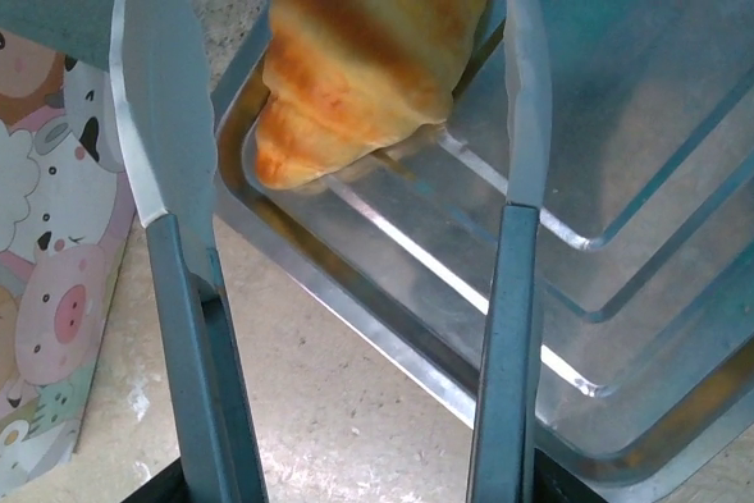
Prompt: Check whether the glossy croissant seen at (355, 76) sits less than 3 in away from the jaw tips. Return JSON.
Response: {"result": false}

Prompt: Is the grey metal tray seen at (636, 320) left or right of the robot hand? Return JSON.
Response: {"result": "right"}

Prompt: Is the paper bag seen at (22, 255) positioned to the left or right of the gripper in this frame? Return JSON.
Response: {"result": "left"}

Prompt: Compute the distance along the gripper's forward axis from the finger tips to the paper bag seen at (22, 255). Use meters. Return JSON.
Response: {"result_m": 0.109}

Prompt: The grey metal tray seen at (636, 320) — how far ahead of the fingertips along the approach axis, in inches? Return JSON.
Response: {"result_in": 4.3}

